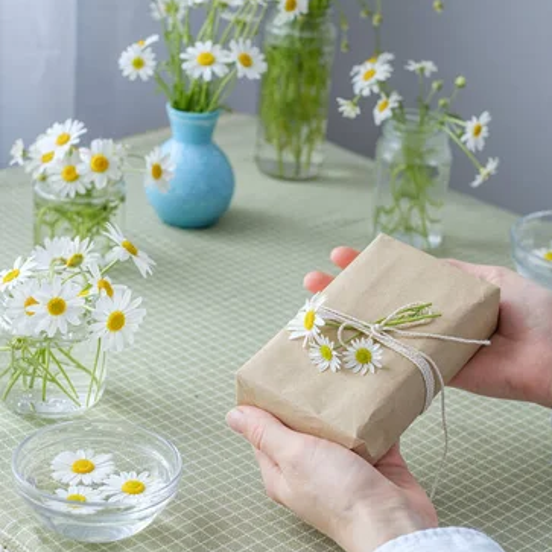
Compare the depth of the twine bow and the glass jar with daisies near [415, 148]. Which is farther?
a) the twine bow
b) the glass jar with daisies
b
How do the kraft paper wrapped gift box near [390, 383] and the surface at [244, 146] compare, which is closer to the camera?
a) the kraft paper wrapped gift box near [390, 383]
b) the surface at [244, 146]
a
What's the camera depth reading for the clear glass vase near [295, 98]?
a) 6 feet
b) 3 feet
a
The glass bowl of water near [96, 478] is how far from the camera?
a) 4 feet
b) 6 feet
a
Could you estimate how far the surface at [514, 452] is from the camera? Round it.
5 feet.
distance camera the surface at [248, 519]
a) 4 feet
b) 3 feet
c) 1 foot
d) 2 feet
a
